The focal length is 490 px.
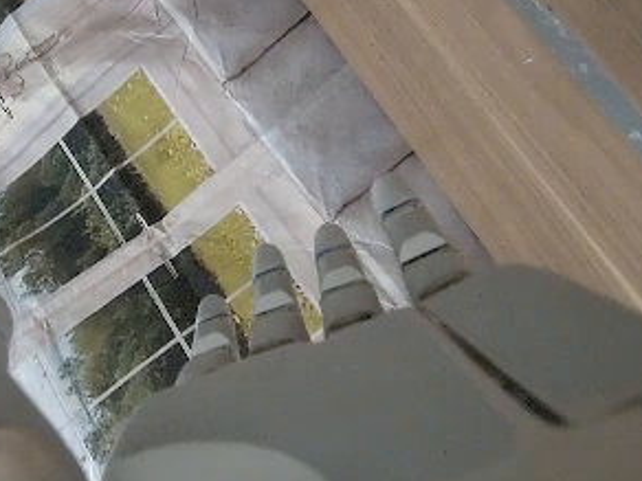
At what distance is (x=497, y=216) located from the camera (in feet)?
1.488

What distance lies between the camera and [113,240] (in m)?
0.497

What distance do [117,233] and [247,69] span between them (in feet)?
0.730

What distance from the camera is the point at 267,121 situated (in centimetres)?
52.8

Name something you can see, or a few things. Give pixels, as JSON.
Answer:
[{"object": "window backdrop", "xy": [67, 172]}]

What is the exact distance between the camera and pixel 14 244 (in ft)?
1.589

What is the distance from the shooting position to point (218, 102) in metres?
0.532

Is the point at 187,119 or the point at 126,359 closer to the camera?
the point at 126,359

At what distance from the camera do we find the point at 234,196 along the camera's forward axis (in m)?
0.518

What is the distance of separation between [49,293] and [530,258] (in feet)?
1.478

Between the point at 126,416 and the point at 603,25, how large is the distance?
0.436 meters

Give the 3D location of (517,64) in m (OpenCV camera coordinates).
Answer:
(0.105, -0.091, 0.305)

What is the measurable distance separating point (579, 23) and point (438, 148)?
0.720ft

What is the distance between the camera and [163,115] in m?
0.530

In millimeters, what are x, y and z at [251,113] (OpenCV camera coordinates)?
(-79, -129, 530)

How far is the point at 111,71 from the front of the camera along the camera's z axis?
1.753 ft

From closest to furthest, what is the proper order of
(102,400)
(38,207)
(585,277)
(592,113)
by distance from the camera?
(592,113) < (585,277) < (102,400) < (38,207)

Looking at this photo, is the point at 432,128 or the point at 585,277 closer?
the point at 585,277
